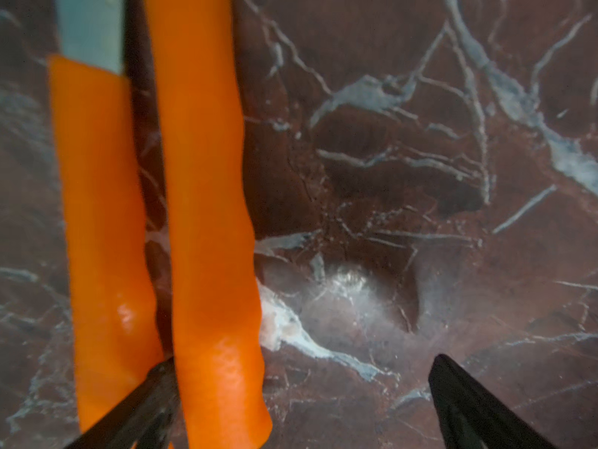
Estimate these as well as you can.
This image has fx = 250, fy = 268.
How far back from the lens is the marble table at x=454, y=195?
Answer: 77 mm.
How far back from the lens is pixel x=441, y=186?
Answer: 76 mm.
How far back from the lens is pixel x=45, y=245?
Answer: 81 mm.
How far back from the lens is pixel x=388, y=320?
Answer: 99 mm.
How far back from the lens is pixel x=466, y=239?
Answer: 84 mm.
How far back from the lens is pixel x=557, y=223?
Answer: 82 mm.
